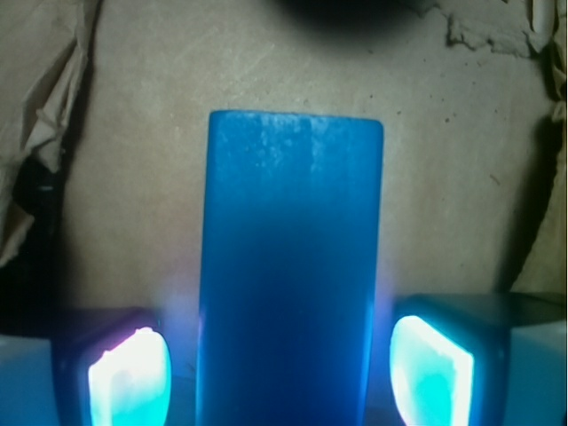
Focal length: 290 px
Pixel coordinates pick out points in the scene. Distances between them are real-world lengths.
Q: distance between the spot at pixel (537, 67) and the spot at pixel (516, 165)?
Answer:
Approx. 2.5 cm.
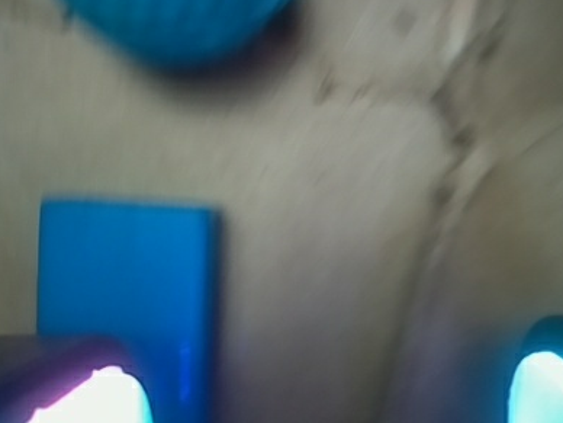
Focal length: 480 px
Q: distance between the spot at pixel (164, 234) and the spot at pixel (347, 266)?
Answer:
Approx. 3.5 cm.
